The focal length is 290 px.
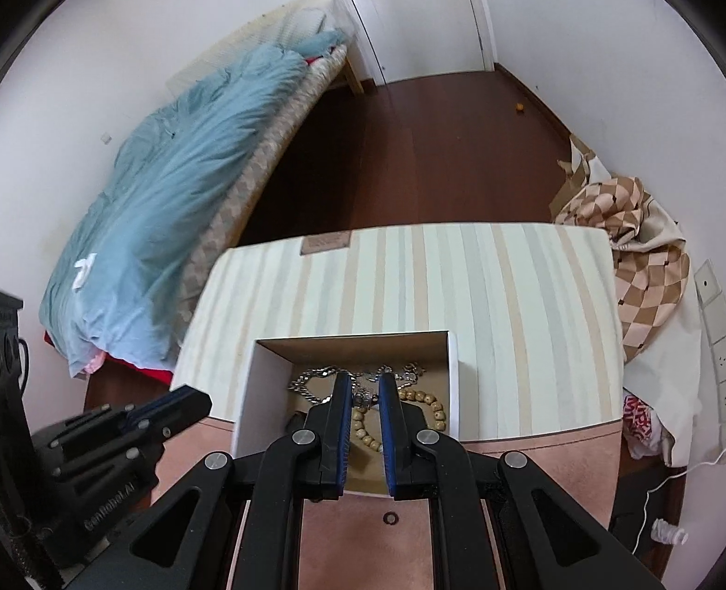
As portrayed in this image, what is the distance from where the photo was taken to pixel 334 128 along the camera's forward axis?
1531 millimetres

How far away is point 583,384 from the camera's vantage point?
7.69 inches

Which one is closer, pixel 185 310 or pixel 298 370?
pixel 298 370

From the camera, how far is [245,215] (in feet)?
2.050

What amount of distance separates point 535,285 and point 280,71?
1094 millimetres

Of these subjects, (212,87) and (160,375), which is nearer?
(160,375)

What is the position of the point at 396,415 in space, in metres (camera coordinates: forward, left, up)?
(0.085, -0.011, -0.038)

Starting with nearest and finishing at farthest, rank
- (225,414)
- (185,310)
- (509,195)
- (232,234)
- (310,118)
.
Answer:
(225,414) < (185,310) < (232,234) < (509,195) < (310,118)

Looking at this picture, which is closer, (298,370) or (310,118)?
(298,370)

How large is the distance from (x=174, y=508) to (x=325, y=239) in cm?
36.4

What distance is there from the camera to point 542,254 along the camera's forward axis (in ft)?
0.892

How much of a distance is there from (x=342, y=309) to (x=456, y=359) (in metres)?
0.163

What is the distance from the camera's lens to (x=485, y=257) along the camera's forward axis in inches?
11.56

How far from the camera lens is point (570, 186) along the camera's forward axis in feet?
1.904

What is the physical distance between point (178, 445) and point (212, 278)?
274 mm

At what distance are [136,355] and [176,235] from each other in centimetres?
22.2

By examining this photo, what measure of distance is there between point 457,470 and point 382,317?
24.1 cm

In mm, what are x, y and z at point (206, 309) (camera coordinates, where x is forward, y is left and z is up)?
(403, 247, -21)

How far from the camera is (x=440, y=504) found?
0.048 metres

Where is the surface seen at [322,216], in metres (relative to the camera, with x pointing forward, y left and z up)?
(1.115, 0.164, 0.315)

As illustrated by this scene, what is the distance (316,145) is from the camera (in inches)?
58.17

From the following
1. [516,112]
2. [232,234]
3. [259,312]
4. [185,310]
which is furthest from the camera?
[516,112]

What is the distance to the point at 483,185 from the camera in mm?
943
